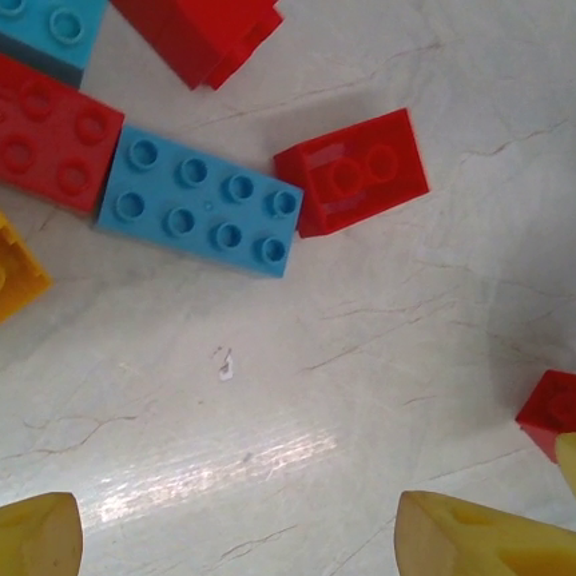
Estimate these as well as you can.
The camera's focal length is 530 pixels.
Query: Poking the blue eight-stud brick located at (201, 201) so it drifts toward the red six-stud brick located at (20, 124): right or left side, as the camera sees it?
(1) left
(2) right
Result: 2
Query: If the image were mirrored left-to-right, which side would the blue eight-stud brick located at (201, 201) be on relative to the red six-stud brick located at (20, 124), right or left?
(1) right
(2) left
Result: 2
